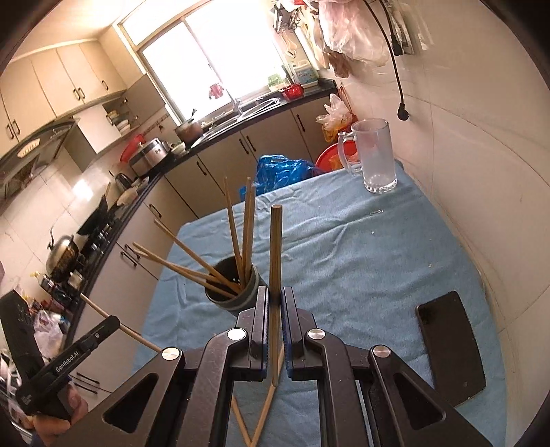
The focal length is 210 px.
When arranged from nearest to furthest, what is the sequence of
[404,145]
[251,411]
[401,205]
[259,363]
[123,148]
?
[259,363]
[251,411]
[401,205]
[404,145]
[123,148]

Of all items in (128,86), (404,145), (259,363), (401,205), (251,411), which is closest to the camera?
(259,363)

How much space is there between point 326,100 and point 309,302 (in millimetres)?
1292

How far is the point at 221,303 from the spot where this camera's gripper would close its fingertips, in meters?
0.170

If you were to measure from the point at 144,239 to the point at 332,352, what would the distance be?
138.9 centimetres

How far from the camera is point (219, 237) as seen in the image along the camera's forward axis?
0.551m

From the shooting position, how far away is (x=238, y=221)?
565 millimetres

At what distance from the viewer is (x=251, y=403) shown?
0.239 m

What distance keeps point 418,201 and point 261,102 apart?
1617 mm

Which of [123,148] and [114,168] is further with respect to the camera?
[123,148]

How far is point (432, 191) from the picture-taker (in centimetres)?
49.9

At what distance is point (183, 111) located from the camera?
1.672 metres

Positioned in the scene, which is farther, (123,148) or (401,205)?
(123,148)

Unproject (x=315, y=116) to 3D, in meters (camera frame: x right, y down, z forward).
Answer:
(0.285, -0.788, 1.197)

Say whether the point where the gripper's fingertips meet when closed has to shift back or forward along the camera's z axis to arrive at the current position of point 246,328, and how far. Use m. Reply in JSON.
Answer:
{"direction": "back", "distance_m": 0.043}

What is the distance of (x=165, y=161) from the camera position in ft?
4.946

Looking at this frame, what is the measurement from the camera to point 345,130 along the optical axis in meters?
1.020

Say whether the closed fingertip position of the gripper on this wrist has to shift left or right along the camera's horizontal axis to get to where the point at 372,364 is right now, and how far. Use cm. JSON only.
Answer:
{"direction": "right", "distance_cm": 3.4}

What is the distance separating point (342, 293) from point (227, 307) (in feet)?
0.575

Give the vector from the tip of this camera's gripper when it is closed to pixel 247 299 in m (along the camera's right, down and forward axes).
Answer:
(-0.033, 0.048, 0.150)

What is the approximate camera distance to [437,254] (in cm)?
26.9

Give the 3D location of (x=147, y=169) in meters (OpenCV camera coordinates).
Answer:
(-0.988, -0.545, 1.410)

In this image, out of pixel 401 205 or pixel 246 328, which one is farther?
pixel 401 205

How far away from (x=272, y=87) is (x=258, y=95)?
15.8 centimetres

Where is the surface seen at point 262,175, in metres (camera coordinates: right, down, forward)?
(-0.042, -0.290, 0.966)

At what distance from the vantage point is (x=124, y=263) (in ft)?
3.228

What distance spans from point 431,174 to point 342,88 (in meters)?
0.807
